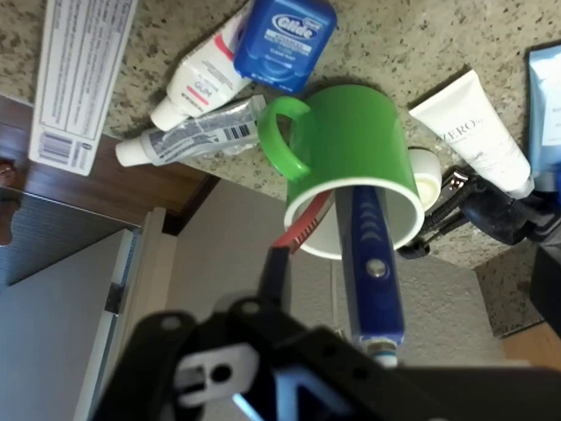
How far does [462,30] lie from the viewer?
0.24 meters

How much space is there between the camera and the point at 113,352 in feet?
5.17

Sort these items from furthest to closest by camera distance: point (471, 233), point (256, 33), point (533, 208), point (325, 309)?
point (325, 309) > point (471, 233) > point (533, 208) > point (256, 33)

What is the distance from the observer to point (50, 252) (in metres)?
2.11

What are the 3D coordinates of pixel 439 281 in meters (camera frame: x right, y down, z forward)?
(0.184, 0.082, 0.502)

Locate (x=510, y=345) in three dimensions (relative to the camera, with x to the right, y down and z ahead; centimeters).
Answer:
(20.6, 12.1, 38.3)

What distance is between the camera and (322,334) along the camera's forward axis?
0.315ft

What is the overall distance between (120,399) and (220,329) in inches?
1.26

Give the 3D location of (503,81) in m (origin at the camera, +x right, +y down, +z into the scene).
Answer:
(0.138, -0.080, 0.265)

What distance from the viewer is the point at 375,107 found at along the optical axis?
9.78 inches

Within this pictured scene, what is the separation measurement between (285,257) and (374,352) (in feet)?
0.21

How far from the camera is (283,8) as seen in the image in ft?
0.69

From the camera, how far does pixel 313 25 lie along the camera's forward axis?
21.6 cm

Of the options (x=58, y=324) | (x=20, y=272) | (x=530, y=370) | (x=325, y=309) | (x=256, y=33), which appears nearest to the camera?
(x=530, y=370)

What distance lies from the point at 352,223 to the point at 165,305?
155.1 centimetres

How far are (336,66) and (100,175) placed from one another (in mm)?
1579

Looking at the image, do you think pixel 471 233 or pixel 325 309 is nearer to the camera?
pixel 471 233

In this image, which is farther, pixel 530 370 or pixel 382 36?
pixel 382 36

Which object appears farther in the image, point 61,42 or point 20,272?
point 20,272

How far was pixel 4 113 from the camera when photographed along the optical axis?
4.773 feet

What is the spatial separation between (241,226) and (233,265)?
0.11 m

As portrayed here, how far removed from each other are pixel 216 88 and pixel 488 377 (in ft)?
0.71

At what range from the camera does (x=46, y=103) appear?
0.25m
